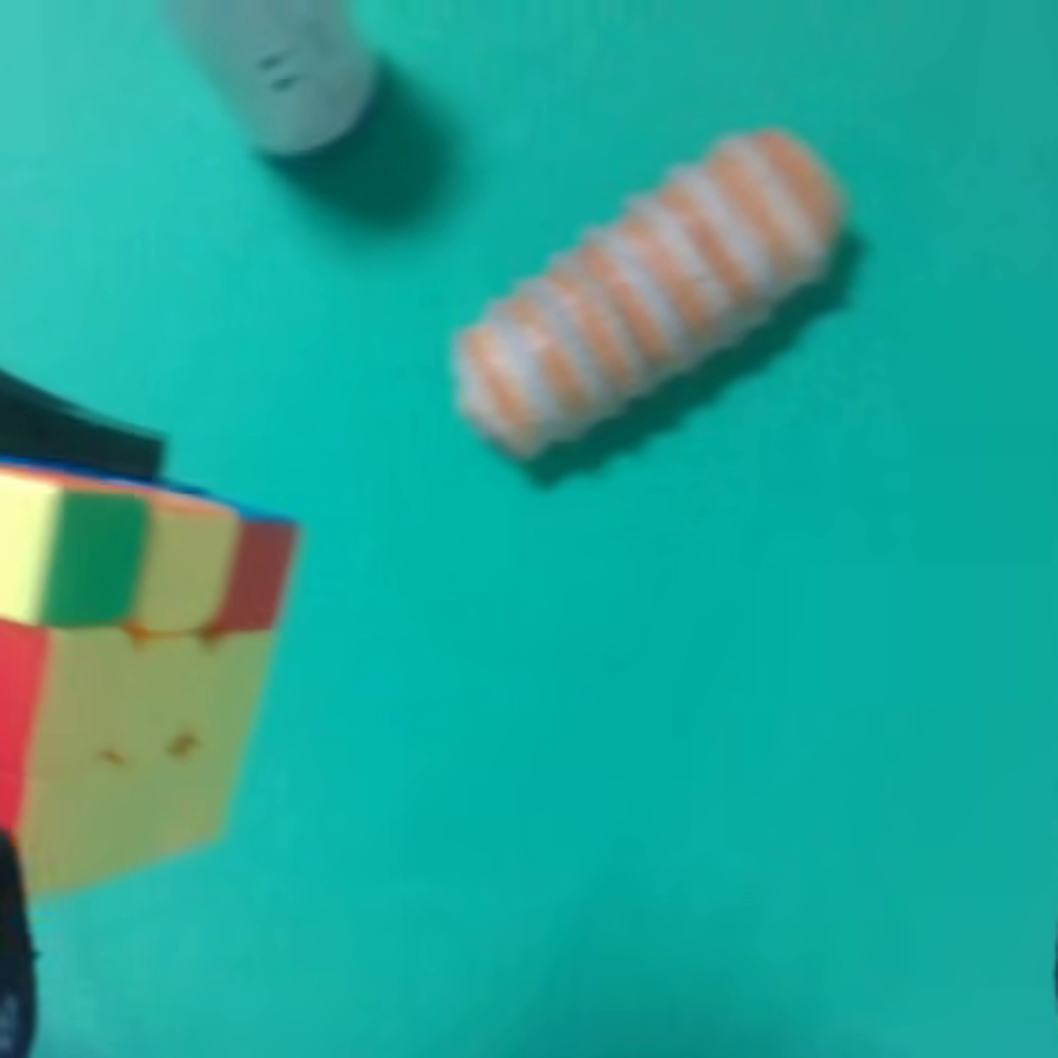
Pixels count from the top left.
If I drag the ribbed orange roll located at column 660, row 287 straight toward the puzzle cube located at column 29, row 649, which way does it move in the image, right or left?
Left.
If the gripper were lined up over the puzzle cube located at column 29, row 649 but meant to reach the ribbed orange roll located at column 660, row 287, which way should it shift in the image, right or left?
Right.
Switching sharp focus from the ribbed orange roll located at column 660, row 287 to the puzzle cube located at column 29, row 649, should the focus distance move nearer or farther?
Nearer.
